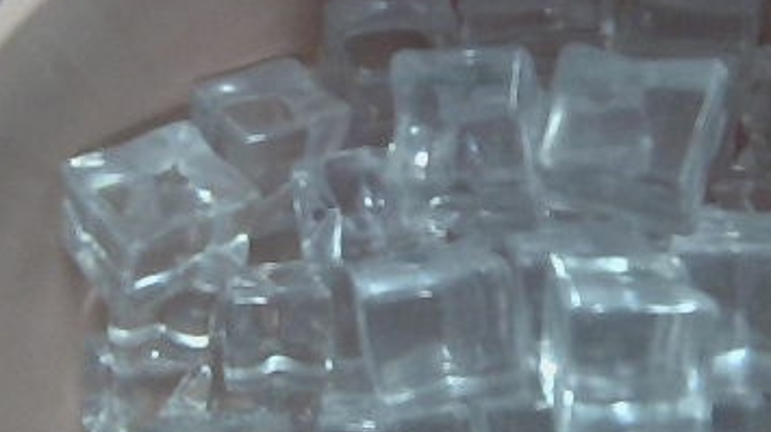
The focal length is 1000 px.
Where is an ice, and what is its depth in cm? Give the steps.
Pixel: (635, 126)
Edges: (549, 120), (718, 148)
Size in pixels = √((718 − 549)² + (148 − 120)²) = 171 px
Real size ≈ 2.6 cm
Depth = focal length × real size / size in pixels = 1000 × 2.6 / 171 = 15.2 cm
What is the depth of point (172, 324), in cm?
17.0
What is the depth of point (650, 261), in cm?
15.3
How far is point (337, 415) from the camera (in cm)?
16.4
